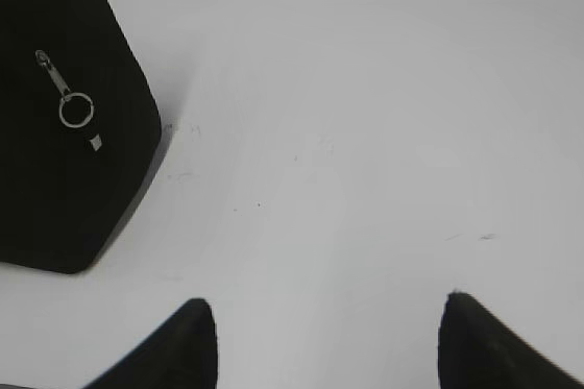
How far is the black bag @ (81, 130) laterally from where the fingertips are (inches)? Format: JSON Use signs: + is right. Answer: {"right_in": -6.3}
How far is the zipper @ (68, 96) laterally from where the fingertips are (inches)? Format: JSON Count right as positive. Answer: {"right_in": -6.3}
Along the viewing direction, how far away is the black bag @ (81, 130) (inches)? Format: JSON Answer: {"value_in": 13.4}
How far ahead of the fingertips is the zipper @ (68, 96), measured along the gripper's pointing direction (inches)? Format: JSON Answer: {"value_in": 9.2}
